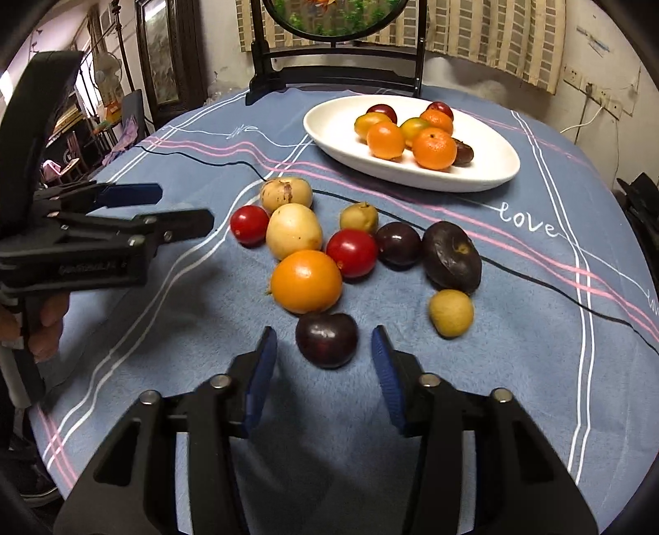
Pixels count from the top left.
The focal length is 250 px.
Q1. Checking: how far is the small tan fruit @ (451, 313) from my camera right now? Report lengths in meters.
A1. 0.120 m.

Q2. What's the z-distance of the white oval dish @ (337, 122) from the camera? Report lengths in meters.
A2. 0.290 m.

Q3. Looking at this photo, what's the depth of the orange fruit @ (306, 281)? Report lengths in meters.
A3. 0.124 m.

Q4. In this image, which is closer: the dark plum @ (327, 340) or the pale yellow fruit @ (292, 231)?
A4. The dark plum.

